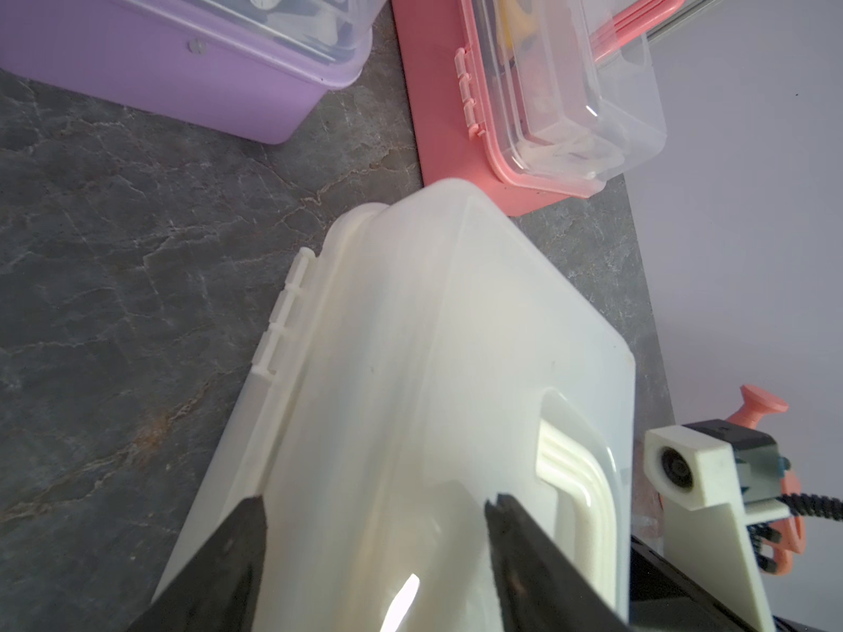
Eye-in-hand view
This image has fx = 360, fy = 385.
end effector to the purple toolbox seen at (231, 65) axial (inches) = 4.5
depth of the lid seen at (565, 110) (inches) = 8.3
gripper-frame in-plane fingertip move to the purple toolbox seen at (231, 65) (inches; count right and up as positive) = (-2.3, 4.2)
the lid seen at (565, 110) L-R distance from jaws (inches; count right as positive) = 4.5
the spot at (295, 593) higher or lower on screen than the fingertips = lower
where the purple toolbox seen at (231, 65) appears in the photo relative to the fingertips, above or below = above
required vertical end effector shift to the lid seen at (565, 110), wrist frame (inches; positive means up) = 3.7
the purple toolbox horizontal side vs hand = left
